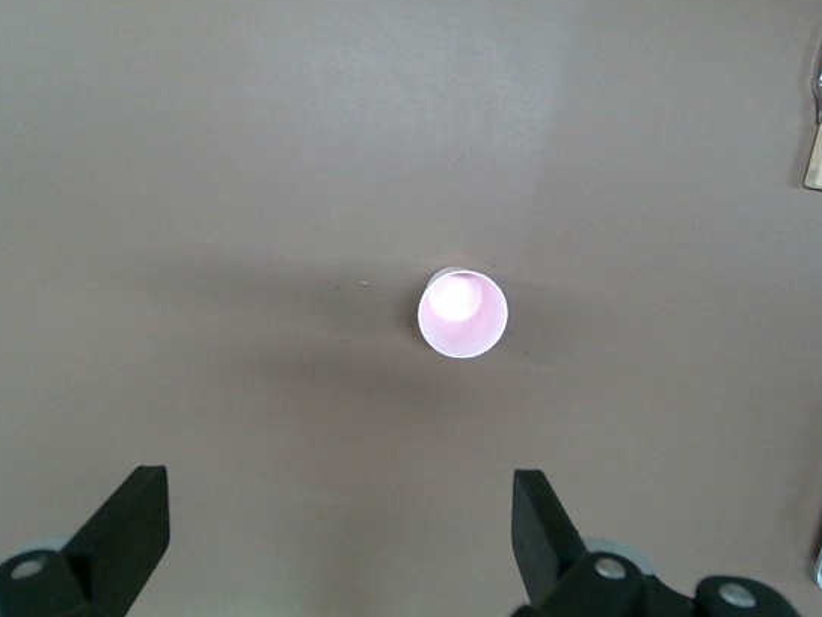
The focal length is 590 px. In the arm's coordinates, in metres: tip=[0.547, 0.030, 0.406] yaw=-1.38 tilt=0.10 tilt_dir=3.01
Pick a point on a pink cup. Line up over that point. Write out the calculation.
Pink cup: at (465, 314)
Going straight down, the gripper lands at: (383, 245)
Error right in the picture: about 0.080 m
Error up in the picture: about -0.070 m
Picture right, in the arm's axes = (cos(yaw), sin(yaw)) = (cos(-1.38), sin(-1.38)) = (0.190, -0.982)
Picture up, in the arm's axes = (-sin(yaw), cos(yaw)) = (0.982, 0.190)
Move = error right * picture right + error up * picture up = 0.080 * (0.190, -0.982) + (-0.070) * (0.982, 0.190) = (-0.054, -0.092) m
Goal = tip + move = (0.547, 0.030) + (-0.054, -0.092) = (0.493, -0.062) m
Distance to move = sqrt((-0.054)^2 + (-0.092)^2) = 0.107 m
Lined up to begin with (within 0.02 m)? 0.107 >= 0.02, so no
